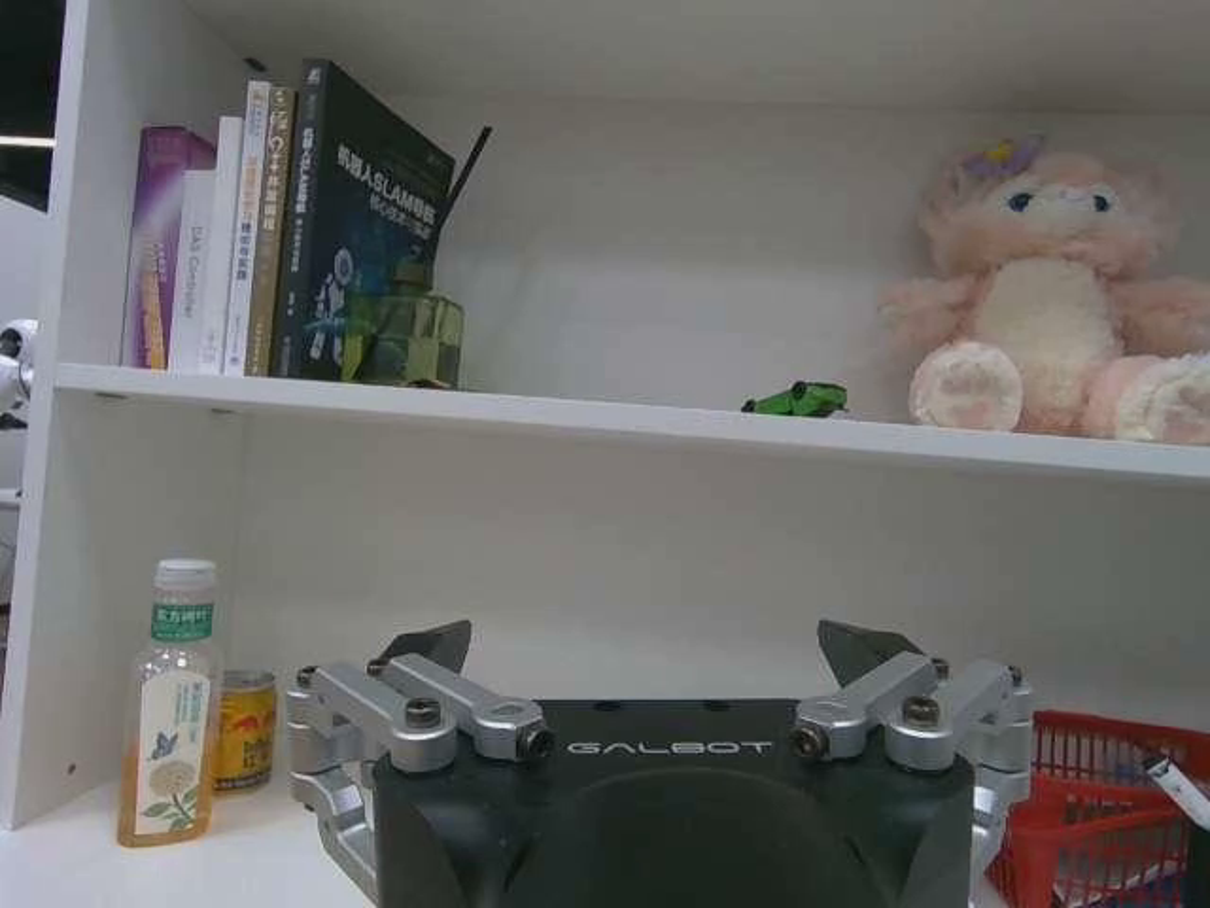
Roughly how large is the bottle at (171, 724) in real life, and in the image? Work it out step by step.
Real span ≈ 20.9 cm
Opposite edges: (163, 845), (184, 558)
Span in the image = √((184 - 163)² + (845 - 558)²) = 288 px
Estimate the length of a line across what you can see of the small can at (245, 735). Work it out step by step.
Real span ≈ 9.6 cm
Opposite edges: (241, 788), (251, 671)
Span in the image = √((251 - 241)² + (788 - 671)²) = 117 px
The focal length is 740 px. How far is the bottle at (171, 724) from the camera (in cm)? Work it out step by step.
Distance from the camera = focal length × real span / span in the image = 740 × 20.9 / 288 = 53.7 cm
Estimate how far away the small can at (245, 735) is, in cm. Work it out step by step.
Distance from the camera = focal length × real span / span in the image = 740 × 9.6 / 117 = 60.7 cm
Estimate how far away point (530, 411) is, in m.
0.496
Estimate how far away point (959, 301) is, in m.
0.594
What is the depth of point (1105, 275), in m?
0.577
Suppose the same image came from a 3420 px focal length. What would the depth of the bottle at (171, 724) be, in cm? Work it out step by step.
Distance from the camera = focal length × real span / span in the image = 3420 × 20.9 / 288 = 248.2 cm
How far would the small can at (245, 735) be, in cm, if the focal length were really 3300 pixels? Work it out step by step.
Distance from the camera = focal length × real span / span in the image = 3300 × 9.6 / 117 = 270.8 cm
